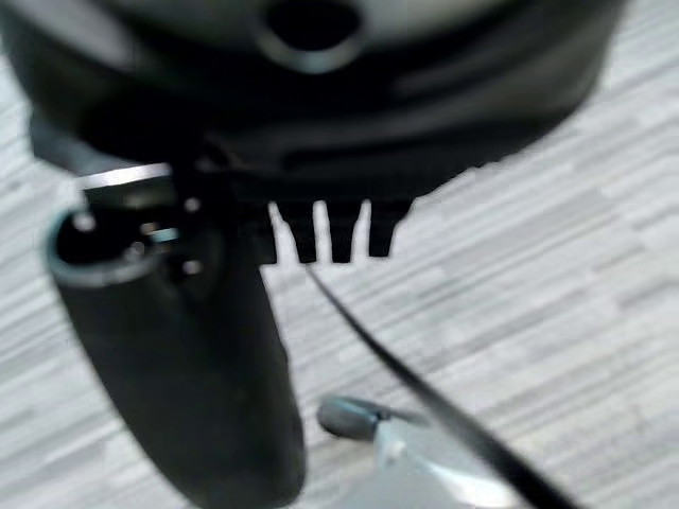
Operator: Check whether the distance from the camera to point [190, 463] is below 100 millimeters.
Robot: Yes.
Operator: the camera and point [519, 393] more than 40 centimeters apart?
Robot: Yes.
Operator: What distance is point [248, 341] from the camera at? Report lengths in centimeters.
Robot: 6.3 centimeters.
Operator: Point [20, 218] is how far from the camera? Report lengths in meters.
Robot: 0.838 meters.
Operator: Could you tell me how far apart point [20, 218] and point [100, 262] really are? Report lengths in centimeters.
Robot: 113.7 centimeters.
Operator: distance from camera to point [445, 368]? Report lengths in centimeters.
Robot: 56.7 centimeters.
